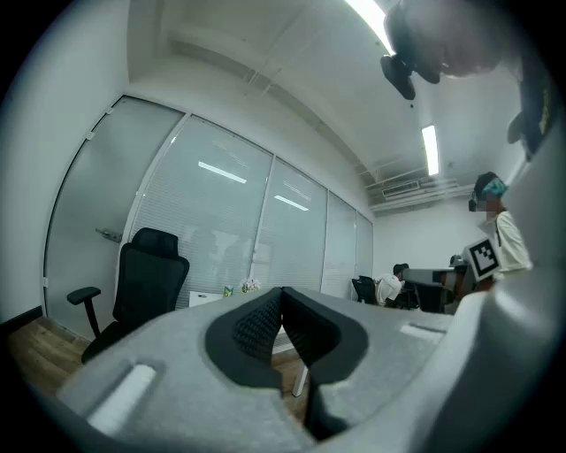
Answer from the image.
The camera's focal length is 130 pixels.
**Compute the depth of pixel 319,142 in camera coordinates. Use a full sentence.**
From the lens, pixel 319,142 is about 2.26 meters away.

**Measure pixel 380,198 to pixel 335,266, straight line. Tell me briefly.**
Straight-line distance, pixel 380,198 to pixel 335,266: 2.70 meters.

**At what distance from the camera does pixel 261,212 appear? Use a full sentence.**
Pixel 261,212 has a depth from the camera of 1.37 meters.

